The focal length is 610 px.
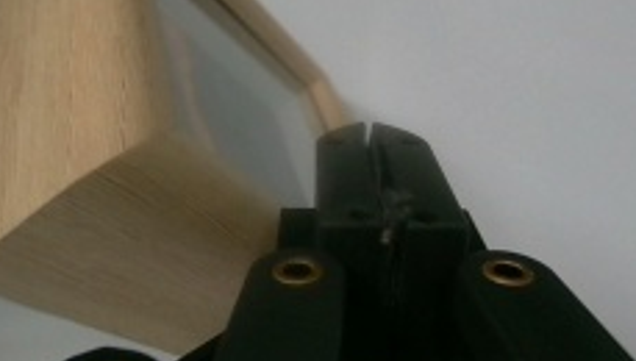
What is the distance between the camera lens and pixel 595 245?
18.3 cm

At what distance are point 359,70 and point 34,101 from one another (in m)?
0.183

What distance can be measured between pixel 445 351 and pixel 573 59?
184 millimetres

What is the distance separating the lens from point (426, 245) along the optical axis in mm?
77

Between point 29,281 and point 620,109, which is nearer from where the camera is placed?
point 29,281

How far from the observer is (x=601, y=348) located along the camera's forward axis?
59mm

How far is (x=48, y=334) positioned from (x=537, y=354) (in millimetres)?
176

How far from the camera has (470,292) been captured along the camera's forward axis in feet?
0.226

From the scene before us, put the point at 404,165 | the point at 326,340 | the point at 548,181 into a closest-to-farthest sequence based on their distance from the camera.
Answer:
the point at 326,340
the point at 404,165
the point at 548,181

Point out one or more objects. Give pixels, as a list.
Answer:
- smooth pane [226,90]

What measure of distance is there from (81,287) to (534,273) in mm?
56

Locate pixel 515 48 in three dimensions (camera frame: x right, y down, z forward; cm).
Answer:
(7.8, -5.3, 23.9)

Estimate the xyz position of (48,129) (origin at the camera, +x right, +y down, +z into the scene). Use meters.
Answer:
(-0.032, -0.006, 0.070)

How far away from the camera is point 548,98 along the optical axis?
22.1 cm

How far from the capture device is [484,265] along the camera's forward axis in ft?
0.242

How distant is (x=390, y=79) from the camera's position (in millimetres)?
240

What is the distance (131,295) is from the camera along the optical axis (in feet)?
0.267

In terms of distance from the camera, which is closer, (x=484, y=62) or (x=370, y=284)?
(x=370, y=284)
